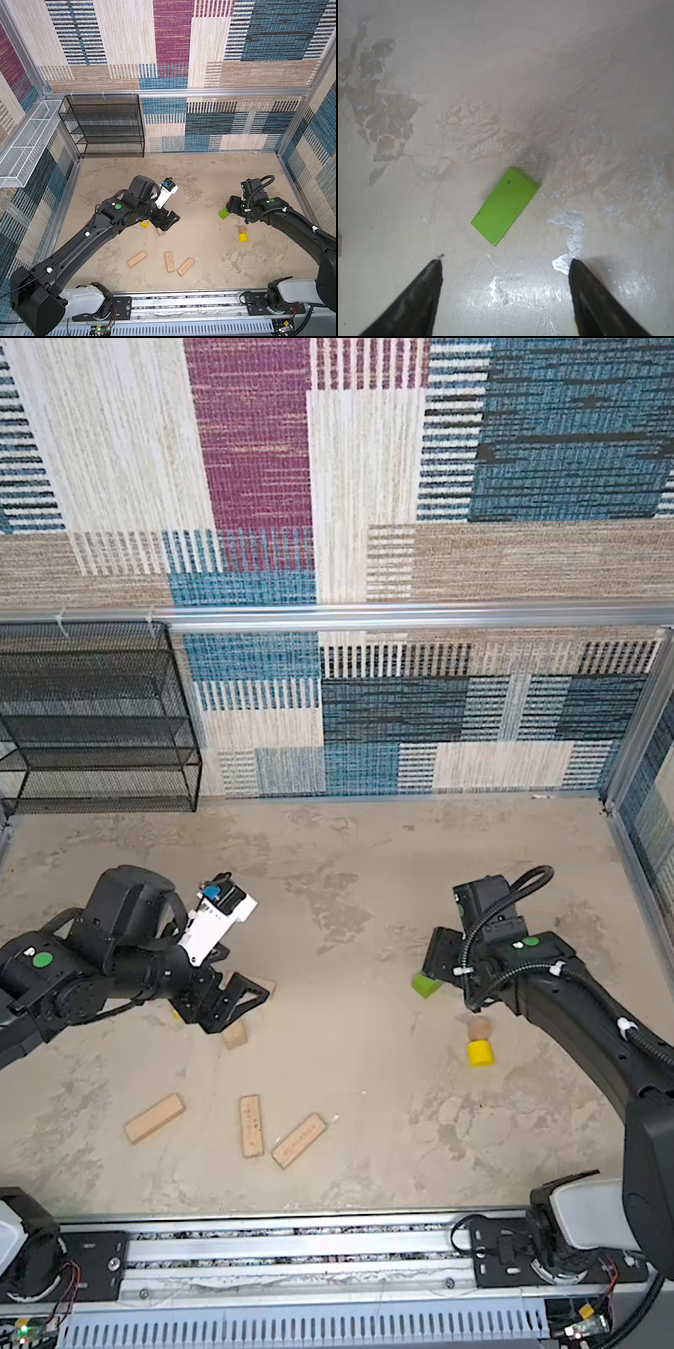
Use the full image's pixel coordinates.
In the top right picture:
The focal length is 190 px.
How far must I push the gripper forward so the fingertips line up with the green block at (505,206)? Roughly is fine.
~7 cm
